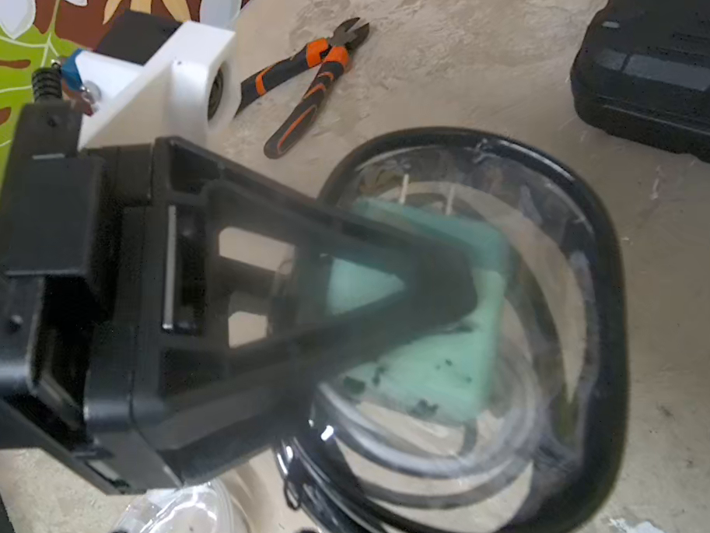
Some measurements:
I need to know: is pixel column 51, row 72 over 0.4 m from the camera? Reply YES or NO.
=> NO.
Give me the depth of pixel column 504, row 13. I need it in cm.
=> 50.0
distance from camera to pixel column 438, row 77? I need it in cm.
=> 48.2
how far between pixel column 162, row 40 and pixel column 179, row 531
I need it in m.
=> 0.309
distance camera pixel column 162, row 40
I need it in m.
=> 0.166
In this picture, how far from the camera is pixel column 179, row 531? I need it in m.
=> 0.347
